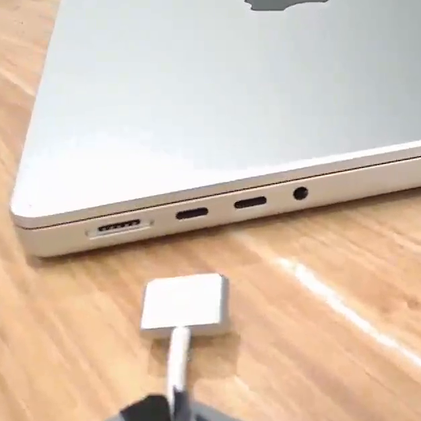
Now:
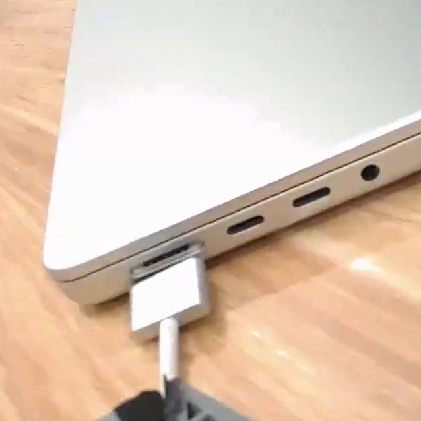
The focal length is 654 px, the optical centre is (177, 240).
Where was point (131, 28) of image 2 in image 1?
[110, 27]
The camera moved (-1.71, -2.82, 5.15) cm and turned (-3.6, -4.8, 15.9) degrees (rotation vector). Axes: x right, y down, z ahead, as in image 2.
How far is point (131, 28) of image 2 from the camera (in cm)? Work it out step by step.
Match in image 1: (110, 27)
Lens distortion: small
Without the rotation = (110, 27) rotated by (3.6, 4.8, -15.9) degrees = (101, 3)
Parallax in x = 101 - 131 = -30 px
Pixels from centre = 101 - 177 = -76 px
Depth = (focal length * move right - pixels from centre * move ahead) / parallax = (654 * (-1.71) - (-76) * 5.15) / (-30) = (-1118.34 - (-391.4)) / (-30) = -726.94 / (-30) = 24.2 cm
